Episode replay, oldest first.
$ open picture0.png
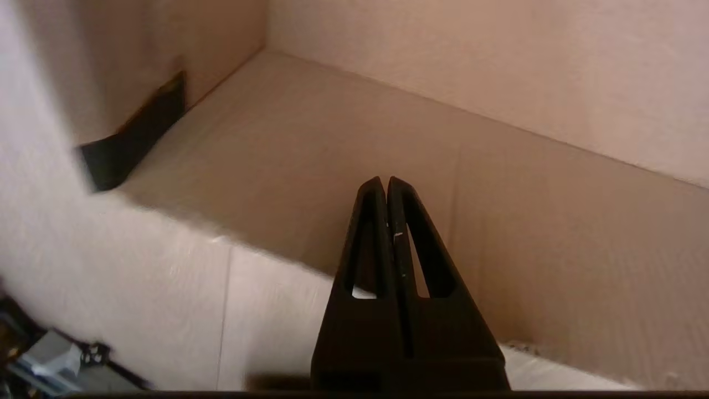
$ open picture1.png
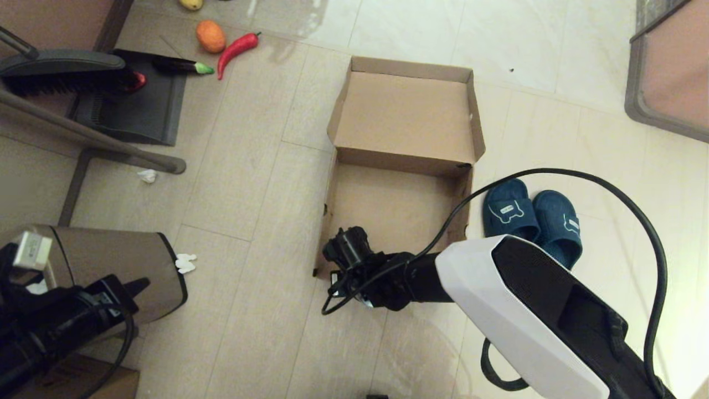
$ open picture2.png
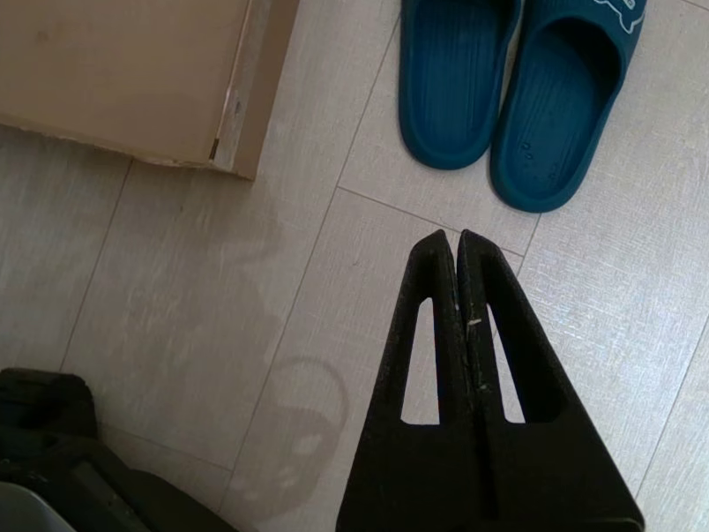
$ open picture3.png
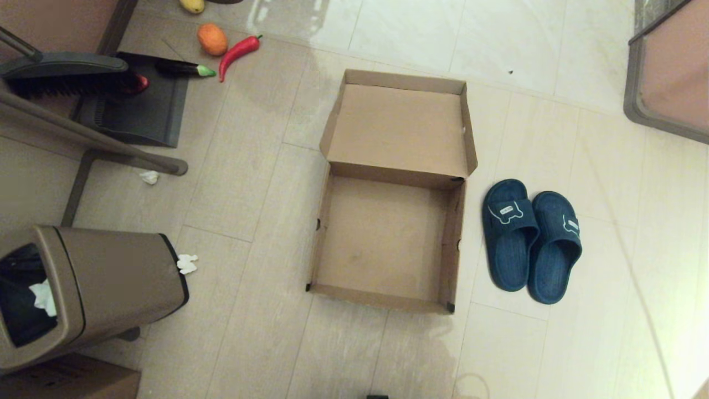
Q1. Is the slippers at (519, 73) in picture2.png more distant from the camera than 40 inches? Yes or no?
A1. no

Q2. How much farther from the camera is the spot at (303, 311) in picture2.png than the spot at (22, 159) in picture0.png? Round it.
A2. 12 inches

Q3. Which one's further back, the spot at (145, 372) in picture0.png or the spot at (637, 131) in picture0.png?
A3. the spot at (145, 372) in picture0.png

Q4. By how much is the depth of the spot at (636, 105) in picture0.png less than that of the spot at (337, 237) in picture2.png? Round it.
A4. 17 inches

